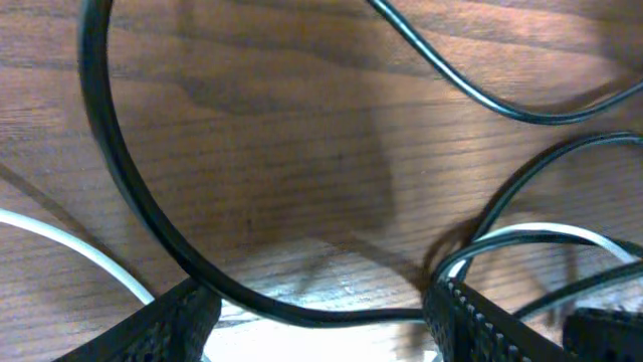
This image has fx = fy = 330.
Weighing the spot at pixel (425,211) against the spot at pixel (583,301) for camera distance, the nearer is the spot at pixel (425,211).
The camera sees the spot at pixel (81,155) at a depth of 9.9 cm.
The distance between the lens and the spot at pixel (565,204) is 14.4 cm.
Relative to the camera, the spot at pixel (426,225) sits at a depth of 12.8 cm.
